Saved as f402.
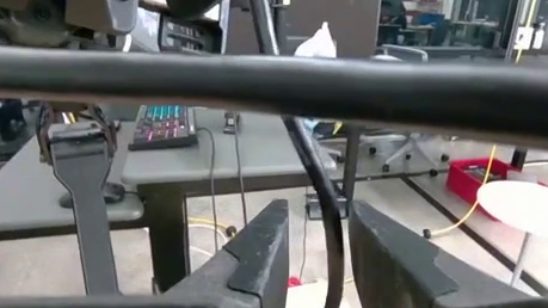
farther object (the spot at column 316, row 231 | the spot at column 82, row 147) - The spot at column 316, row 231.
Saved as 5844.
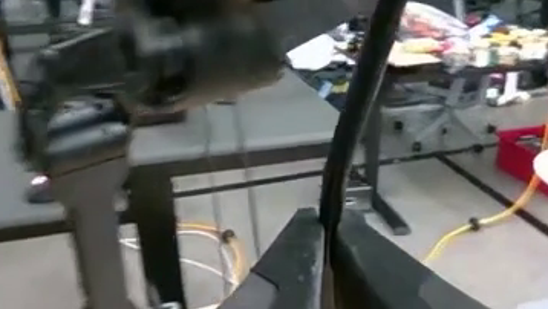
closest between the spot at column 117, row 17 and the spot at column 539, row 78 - The spot at column 117, row 17.
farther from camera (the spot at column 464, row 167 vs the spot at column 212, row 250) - The spot at column 464, row 167.
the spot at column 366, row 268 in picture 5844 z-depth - 8 centimeters.
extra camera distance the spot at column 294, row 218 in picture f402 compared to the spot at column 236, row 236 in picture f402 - 242 centimeters.
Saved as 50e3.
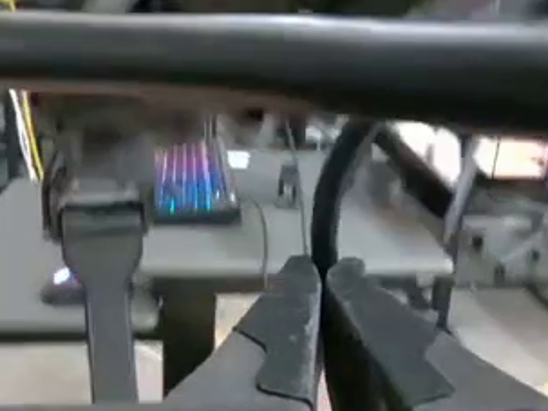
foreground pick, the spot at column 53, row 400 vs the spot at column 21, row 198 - The spot at column 21, row 198.
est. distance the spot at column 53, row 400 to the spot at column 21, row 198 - 103 centimeters.
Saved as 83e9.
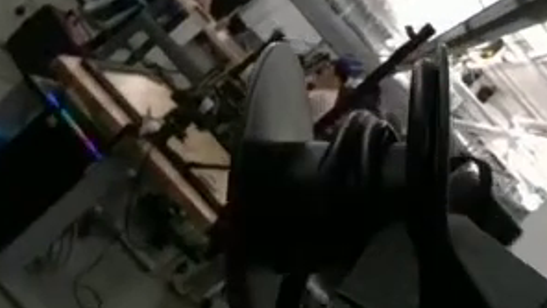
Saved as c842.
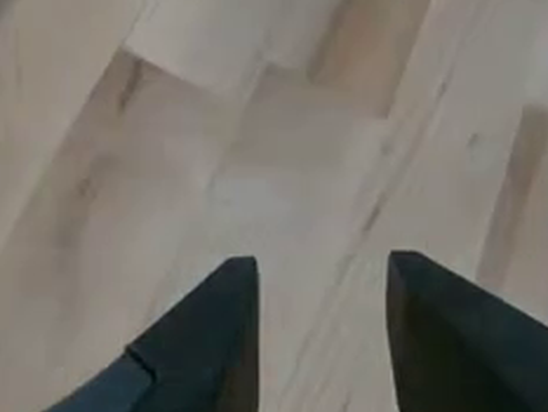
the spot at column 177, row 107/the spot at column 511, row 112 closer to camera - The spot at column 177, row 107.
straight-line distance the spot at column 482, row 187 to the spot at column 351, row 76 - 6 centimeters.
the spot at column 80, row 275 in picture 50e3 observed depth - 51 centimeters.
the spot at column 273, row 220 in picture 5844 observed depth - 250 centimeters.
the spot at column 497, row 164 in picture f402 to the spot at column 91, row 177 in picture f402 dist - 307 centimeters.
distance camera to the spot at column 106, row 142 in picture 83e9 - 249 centimeters.
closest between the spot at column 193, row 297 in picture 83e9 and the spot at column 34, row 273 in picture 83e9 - The spot at column 34, row 273 in picture 83e9.
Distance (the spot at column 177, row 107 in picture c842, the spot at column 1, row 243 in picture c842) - 7 centimeters.
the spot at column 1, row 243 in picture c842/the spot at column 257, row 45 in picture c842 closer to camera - The spot at column 1, row 243 in picture c842.
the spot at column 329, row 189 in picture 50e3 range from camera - 11 centimeters.
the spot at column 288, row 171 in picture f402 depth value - 84 centimeters.
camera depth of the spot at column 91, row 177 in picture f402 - 53 centimeters.
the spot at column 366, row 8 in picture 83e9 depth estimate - 515 centimeters.
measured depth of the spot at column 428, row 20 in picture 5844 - 230 centimeters.
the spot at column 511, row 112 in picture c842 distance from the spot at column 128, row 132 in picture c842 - 13 centimeters.
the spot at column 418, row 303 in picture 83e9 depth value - 7 centimeters.
